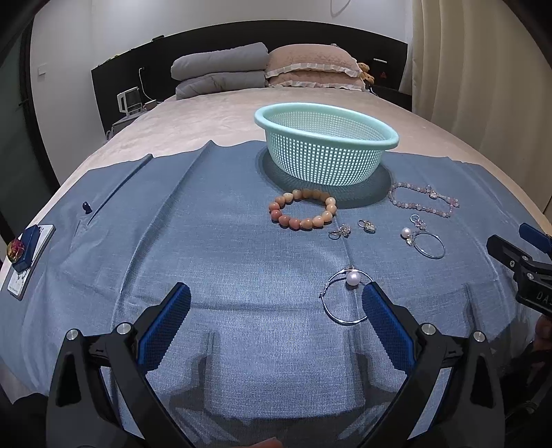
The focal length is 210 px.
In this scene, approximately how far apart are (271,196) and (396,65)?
2120 mm

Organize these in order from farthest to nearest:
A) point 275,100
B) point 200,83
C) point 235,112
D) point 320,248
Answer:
point 200,83
point 275,100
point 235,112
point 320,248

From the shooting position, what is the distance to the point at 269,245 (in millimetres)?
201

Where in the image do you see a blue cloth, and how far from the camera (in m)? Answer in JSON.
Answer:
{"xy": [207, 241], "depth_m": 0.204}

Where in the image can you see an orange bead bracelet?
(303, 214)

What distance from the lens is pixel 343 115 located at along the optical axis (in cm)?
33.9

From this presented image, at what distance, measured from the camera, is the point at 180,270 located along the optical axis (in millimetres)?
178

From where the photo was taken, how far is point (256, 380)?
4.71 inches

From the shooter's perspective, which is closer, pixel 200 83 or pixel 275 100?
pixel 275 100

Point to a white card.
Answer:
[20,282]

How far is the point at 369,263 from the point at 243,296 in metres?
0.117

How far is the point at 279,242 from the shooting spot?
0.204 meters

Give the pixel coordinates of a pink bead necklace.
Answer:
[423, 200]

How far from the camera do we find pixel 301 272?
17.9 cm

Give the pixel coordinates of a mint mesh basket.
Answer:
(326, 152)

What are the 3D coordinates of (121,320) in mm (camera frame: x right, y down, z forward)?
(-136, 85, 137)

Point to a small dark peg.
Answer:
[86, 207]

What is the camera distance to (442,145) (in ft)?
1.485

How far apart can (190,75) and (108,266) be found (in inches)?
54.06

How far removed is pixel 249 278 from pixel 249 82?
52.55 inches

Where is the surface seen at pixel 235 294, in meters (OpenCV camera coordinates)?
(-0.033, 0.057, 0.165)

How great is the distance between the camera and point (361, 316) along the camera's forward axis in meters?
0.147

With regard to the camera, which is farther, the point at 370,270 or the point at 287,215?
the point at 287,215
